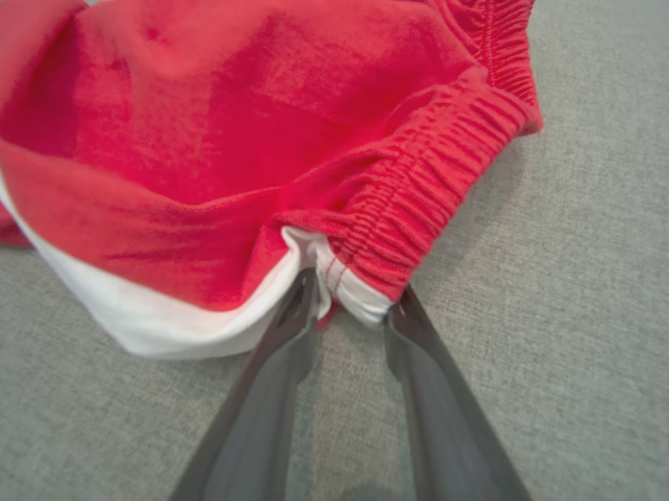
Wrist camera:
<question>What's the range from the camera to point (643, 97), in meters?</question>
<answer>0.144</answer>
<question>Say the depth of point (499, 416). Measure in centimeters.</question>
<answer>8.5</answer>
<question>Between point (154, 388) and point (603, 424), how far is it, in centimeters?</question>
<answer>11.8</answer>
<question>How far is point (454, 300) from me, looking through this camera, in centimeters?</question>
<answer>10.1</answer>
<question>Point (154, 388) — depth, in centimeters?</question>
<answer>9.5</answer>
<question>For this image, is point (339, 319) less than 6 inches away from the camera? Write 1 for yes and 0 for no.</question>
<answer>1</answer>
